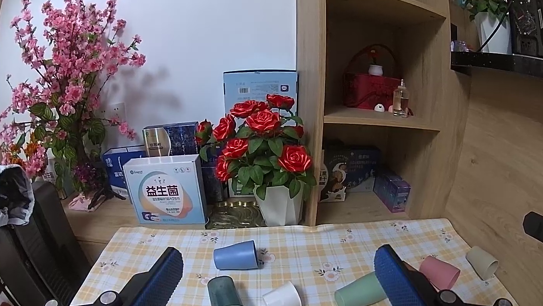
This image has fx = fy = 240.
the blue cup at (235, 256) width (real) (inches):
2.6
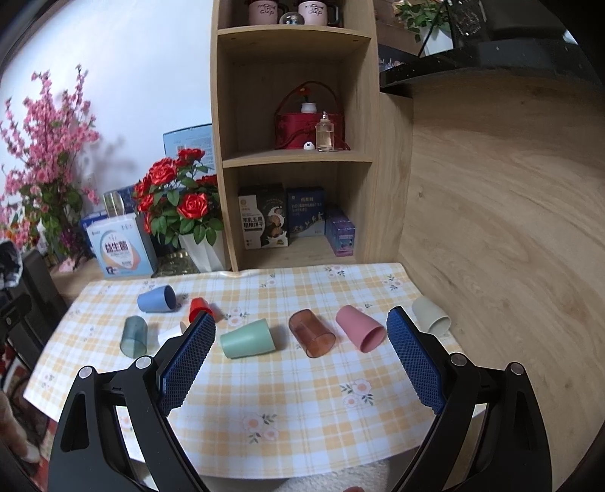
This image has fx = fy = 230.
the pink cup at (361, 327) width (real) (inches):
2.6
